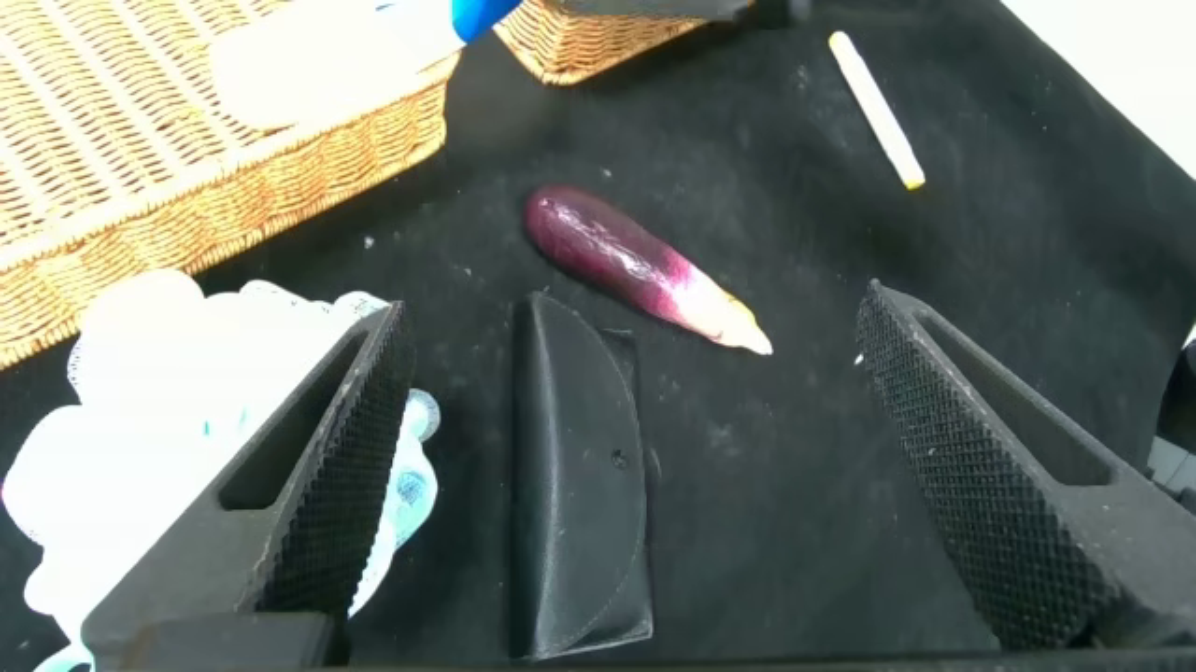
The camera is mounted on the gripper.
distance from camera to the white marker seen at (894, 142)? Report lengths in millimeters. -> It's about 487 millimeters away.
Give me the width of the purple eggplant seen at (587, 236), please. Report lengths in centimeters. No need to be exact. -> About 4 centimeters.
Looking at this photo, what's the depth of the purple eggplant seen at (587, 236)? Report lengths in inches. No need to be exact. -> Approximately 13 inches.
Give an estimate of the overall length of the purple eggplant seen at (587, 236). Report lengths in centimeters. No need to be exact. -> Roughly 17 centimeters at its longest.
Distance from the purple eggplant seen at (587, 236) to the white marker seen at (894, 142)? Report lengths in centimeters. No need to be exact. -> 30 centimeters
